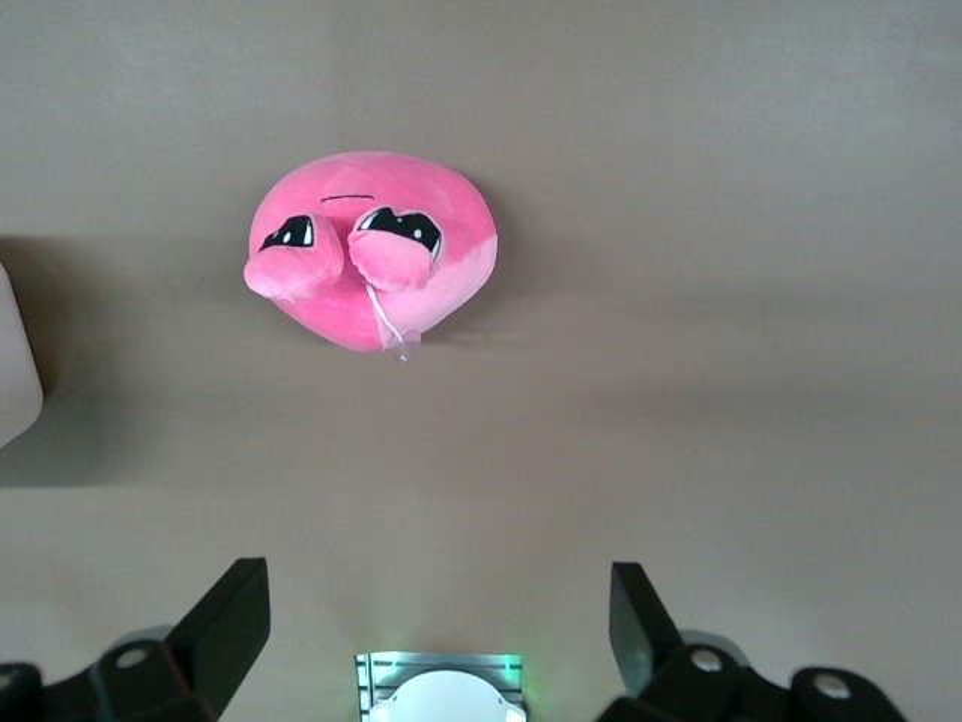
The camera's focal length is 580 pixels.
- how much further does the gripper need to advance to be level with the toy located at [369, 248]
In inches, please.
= 7.1
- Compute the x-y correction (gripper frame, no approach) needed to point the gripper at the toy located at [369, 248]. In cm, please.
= 5.3 left, then 10.5 up
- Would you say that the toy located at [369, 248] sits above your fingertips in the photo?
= yes
